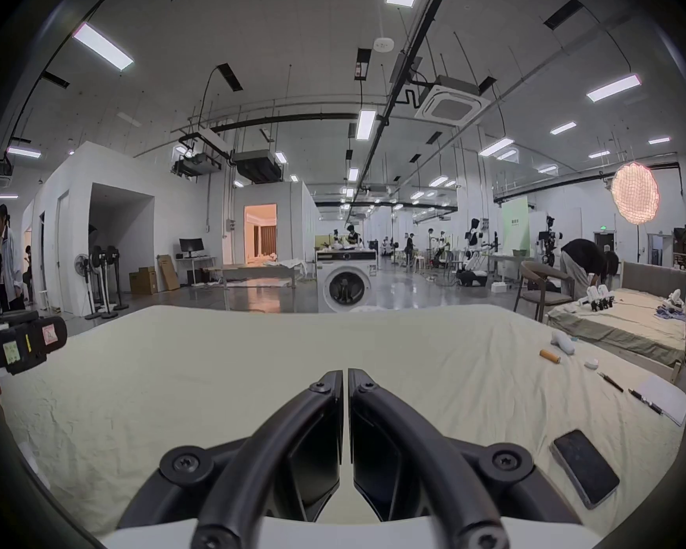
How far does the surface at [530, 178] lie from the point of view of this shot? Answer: 740.8 cm
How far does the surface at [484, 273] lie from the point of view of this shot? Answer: 441.3 cm
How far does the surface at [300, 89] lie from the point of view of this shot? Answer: 455.9 cm
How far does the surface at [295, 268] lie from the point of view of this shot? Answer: 208.3 cm
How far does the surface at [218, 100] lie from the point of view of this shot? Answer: 438.9 cm
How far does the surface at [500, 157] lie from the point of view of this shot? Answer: 698.3 cm
